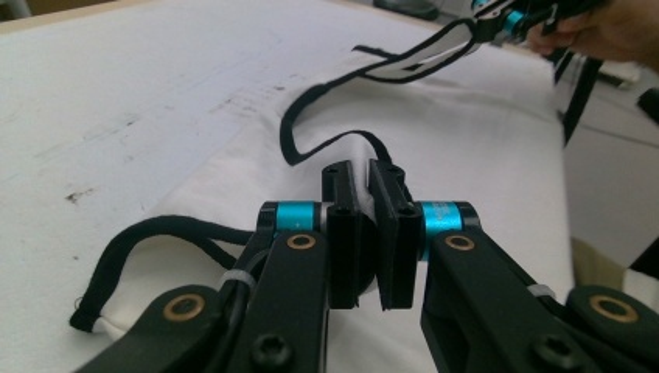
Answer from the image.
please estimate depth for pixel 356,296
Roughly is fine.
roughly 3 inches
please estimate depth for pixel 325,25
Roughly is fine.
roughly 19 inches
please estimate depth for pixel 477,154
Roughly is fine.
roughly 11 inches
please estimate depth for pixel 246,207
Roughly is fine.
roughly 8 inches
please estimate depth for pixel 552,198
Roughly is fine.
roughly 10 inches
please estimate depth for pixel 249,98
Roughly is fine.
roughly 12 inches
